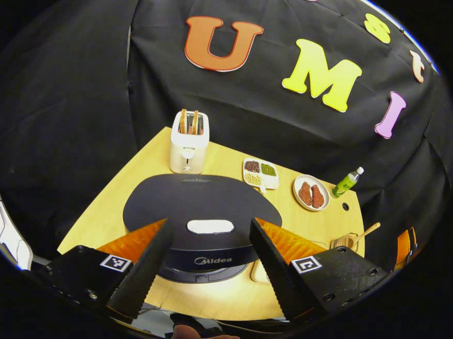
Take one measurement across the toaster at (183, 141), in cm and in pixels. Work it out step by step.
True size ≈ 10.8 cm
Edge pixels: (170, 140), (208, 143)
Size in pixels = √((208 − 170)² + (143 − 140)²) = 38 px
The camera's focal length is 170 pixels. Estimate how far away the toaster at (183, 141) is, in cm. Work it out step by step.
Depth = focal length × true size / size in pixels = 170 × 10.8 / 38 = 48.3 cm
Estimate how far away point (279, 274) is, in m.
0.07
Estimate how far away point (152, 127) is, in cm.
82.8
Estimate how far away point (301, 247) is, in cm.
9.0
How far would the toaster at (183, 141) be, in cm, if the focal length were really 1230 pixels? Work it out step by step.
Depth = focal length × true size / size in pixels = 1230 × 10.8 / 38 = 349.6 cm
